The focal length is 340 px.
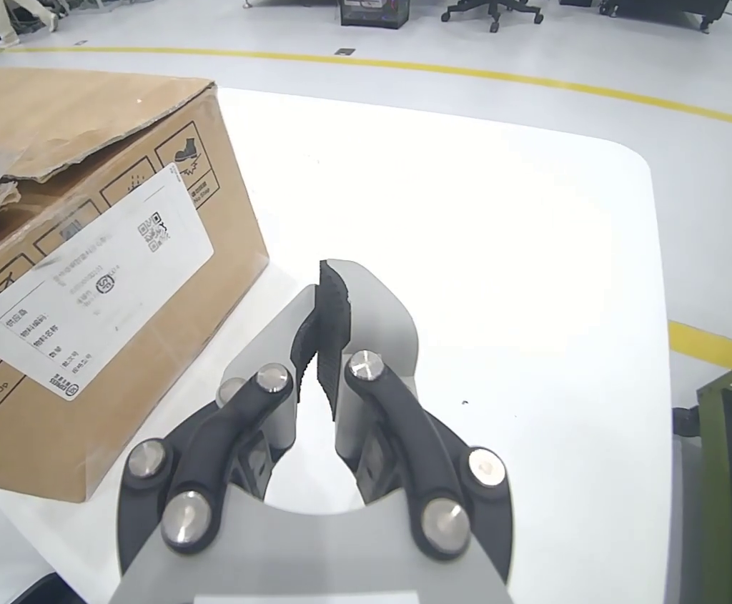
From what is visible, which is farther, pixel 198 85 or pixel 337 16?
pixel 337 16

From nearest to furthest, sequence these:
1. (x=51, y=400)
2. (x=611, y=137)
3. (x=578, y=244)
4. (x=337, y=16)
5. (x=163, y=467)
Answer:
(x=163, y=467)
(x=51, y=400)
(x=578, y=244)
(x=611, y=137)
(x=337, y=16)

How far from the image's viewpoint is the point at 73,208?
14.1cm

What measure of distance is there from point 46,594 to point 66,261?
1.907 feet

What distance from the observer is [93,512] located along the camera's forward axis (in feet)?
0.671

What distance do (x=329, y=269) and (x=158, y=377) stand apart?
0.195 metres

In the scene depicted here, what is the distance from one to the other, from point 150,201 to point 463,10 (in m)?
3.079

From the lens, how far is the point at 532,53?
6.748 feet

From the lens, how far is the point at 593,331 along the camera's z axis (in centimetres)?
27.8

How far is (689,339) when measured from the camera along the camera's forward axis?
98.0 centimetres

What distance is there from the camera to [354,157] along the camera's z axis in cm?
41.6

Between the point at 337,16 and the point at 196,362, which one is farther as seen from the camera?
the point at 337,16

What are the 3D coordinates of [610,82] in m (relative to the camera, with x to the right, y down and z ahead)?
(1.314, -1.171, 1.839)

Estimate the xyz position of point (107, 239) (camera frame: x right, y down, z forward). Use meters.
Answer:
(-0.136, -0.033, 0.163)

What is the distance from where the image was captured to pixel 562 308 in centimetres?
29.0

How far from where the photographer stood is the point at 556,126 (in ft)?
5.212

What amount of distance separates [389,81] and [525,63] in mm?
826

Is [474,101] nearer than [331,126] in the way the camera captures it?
No

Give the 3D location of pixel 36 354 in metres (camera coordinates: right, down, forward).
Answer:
(-0.162, 0.027, 0.147)

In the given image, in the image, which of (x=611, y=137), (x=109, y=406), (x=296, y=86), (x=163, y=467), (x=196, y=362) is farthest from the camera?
(x=296, y=86)

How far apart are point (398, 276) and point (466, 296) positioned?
0.060m

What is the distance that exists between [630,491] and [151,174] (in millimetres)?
336

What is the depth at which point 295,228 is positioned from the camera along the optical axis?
0.349 meters
